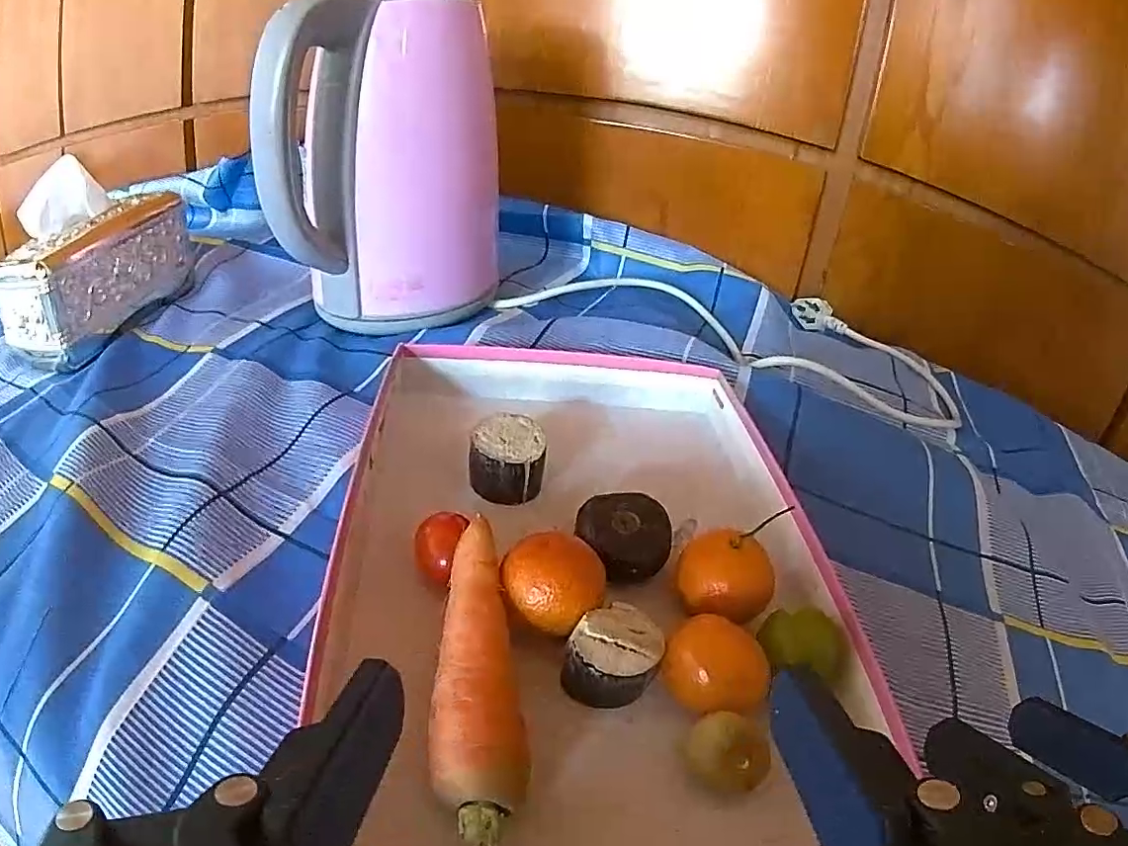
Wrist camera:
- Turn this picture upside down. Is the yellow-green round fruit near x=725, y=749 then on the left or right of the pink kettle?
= left
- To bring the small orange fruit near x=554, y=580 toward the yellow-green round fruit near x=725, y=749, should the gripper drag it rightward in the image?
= yes
